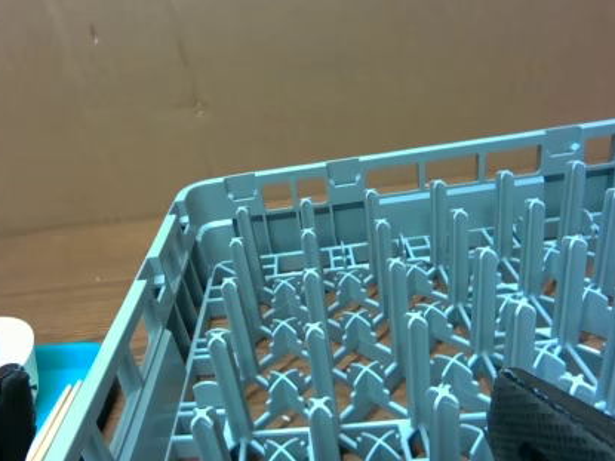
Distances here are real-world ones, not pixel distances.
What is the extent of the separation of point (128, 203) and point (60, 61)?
0.650ft

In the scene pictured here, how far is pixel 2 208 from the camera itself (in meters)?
0.642

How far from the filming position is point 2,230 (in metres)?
0.659

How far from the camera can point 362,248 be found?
1.536ft

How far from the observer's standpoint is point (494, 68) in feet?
1.839

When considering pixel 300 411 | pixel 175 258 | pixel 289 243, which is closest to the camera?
pixel 300 411

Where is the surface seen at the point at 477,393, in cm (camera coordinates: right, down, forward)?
(10.2, 9.9, 30.6)

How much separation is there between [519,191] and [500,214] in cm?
2.9

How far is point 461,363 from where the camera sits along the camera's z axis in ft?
1.052

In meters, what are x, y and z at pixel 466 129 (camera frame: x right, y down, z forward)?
(0.188, -0.122, 0.594)

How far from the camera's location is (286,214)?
460mm

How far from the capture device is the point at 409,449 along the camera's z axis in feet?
0.904

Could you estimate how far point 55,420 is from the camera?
33.5 centimetres

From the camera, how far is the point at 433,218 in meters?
0.450

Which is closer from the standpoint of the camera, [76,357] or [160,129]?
[76,357]

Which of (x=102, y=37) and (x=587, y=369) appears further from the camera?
(x=102, y=37)

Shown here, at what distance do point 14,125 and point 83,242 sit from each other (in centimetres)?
17.6

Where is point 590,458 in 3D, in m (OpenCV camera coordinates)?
(0.039, 0.032, 0.072)

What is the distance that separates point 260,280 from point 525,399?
378mm

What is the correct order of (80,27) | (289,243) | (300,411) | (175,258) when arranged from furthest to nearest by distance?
(80,27) > (289,243) > (175,258) > (300,411)

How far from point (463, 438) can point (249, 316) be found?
0.646ft

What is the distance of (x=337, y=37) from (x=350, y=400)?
39.3 cm

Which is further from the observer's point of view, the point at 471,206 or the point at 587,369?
the point at 471,206
